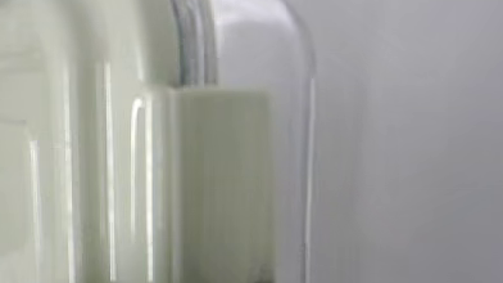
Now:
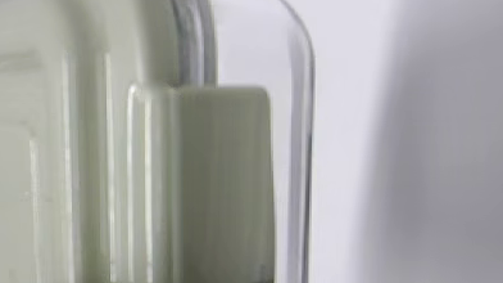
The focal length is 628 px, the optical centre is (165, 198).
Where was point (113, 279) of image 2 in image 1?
moved
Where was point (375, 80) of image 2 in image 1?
out of view
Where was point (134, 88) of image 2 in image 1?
moved
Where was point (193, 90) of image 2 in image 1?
moved
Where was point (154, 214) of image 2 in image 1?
moved
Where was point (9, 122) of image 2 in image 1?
moved
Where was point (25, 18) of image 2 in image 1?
moved
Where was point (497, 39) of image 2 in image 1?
out of view
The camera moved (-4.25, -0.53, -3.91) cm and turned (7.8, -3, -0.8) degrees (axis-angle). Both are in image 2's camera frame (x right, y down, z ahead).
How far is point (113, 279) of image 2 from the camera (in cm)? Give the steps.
Same point in image 1: it moved, so can't triangulate
Depth ≈ 9.7 cm
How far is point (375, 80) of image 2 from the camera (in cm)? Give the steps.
Same point in image 1: out of view, so can't triangulate
Depth ≈ 25.0 cm
